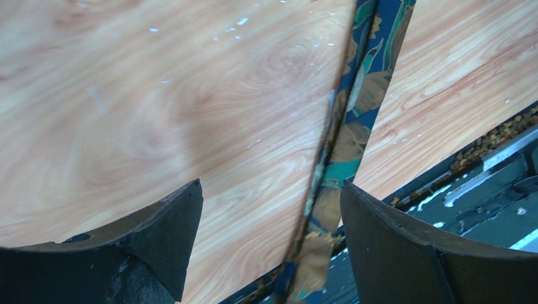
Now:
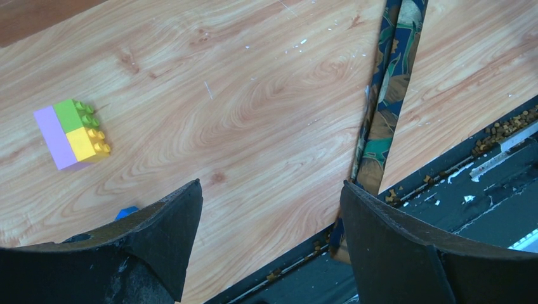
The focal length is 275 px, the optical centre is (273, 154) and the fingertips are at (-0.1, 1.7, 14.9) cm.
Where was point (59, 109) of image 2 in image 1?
out of view
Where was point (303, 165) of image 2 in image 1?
[241, 200]
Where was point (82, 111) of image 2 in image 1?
out of view
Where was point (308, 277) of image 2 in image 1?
out of view
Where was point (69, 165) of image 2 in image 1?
out of view
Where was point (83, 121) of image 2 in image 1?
out of view
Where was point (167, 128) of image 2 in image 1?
[36, 159]
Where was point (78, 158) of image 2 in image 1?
out of view
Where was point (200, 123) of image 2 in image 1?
[89, 150]
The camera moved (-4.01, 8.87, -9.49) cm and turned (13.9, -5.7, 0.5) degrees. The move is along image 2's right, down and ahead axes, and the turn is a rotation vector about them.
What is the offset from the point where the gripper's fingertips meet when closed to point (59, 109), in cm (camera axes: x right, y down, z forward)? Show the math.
Same point in image 1: out of view, so can't triangulate
Depth by eye ≈ 27.5 cm
Right of the camera ≈ -21.8 cm
Down from the camera ≈ -4.5 cm
From the fingertips = (right, down, depth) - fingertips = (-21.8, -4.5, 27.5) - (-0.1, 1.7, 14.9) = (-21.7, -6.2, 12.6) cm
Between the fingers? no
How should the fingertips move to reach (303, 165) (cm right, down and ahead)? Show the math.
Same point in image 1: (241, 200)
Lens distortion: small
With the camera's turn undone = (241, 200) rotated by (-13.9, 5.7, -0.5) degrees = (268, 273)
Disparity in y = 273 - 165 = 108 px
Pixels from centre = 273 - 154 = 119 px
Depth = (focal length * move down - pixels from centre * move ahead) / disparity = (275 * 8.87 - 119 * (-9.49)) / 108 = (2439.25 - (-1129.31)) / 108 = 3568.56 / 108 = 33.0 cm
Right of the camera = (x - centre x) * depth / focal length = (303 - 273) * 33.0 / 275 = 3.6 cm
Down from the camera = (y - centre y) * depth / focal length = (165 - 154) * 33.0 / 275 = 1.3 cm
From the fingertips = (right, down, depth) - fingertips = (3.6, 1.3, 33.0) - (-0.1, 1.7, 14.9) = (3.7, -0.4, 18.1) cm
Between the fingers? no
